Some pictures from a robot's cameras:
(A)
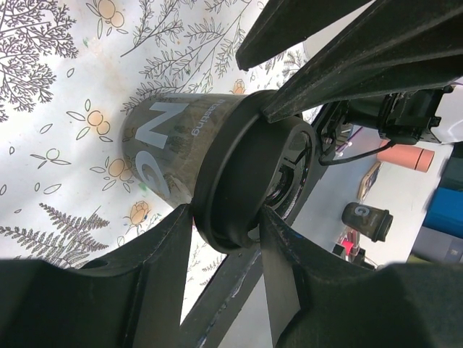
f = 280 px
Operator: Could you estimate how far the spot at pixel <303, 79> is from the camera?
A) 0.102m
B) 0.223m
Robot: A
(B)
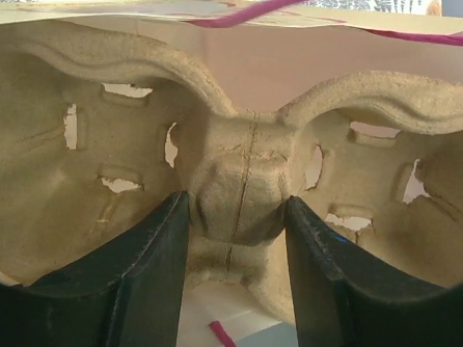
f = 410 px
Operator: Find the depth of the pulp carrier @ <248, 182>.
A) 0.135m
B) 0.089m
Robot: A
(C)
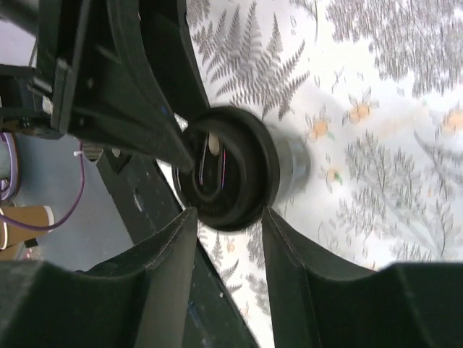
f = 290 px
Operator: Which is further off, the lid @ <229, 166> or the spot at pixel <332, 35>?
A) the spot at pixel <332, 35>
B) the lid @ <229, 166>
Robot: A
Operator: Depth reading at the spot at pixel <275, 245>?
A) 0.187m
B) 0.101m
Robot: B
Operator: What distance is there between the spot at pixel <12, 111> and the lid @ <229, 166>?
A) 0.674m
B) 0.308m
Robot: B
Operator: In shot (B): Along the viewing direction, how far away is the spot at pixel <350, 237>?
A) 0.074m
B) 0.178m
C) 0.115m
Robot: B
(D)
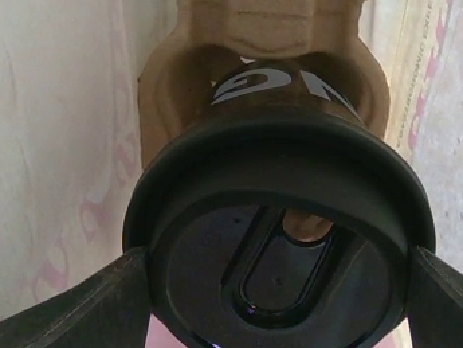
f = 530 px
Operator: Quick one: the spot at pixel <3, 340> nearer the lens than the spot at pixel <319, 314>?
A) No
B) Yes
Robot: B
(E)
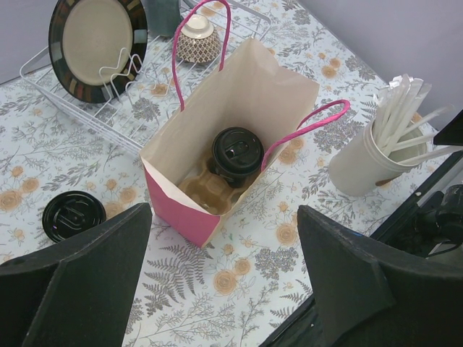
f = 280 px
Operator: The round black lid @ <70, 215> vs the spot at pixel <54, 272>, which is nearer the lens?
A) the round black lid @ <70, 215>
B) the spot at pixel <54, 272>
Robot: B
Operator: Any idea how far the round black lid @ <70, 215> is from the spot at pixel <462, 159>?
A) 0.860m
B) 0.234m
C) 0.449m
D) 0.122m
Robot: A
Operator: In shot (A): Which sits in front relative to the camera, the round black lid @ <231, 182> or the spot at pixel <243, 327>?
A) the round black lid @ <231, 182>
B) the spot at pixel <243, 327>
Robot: A
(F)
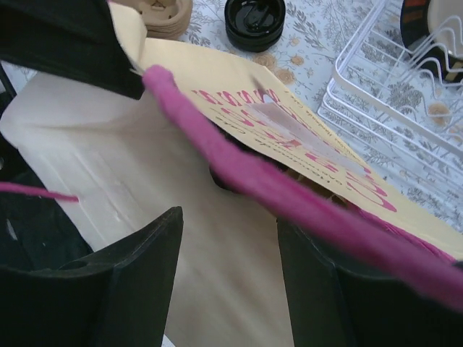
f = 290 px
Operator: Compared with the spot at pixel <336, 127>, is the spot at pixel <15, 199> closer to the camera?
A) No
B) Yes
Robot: B
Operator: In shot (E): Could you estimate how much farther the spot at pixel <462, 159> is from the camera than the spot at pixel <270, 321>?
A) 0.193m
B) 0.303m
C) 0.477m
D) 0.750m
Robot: A
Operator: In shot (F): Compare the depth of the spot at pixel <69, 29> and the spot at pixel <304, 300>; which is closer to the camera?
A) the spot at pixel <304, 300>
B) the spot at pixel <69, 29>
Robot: A
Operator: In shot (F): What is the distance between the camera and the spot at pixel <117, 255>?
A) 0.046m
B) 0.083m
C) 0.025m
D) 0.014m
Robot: B
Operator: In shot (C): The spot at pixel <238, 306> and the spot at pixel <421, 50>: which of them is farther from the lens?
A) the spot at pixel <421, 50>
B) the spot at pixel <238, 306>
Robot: B
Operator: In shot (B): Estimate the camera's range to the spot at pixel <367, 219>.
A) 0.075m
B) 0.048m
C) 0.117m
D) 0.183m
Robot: D
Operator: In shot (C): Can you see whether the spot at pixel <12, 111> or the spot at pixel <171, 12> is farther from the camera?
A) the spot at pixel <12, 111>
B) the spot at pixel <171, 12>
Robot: A
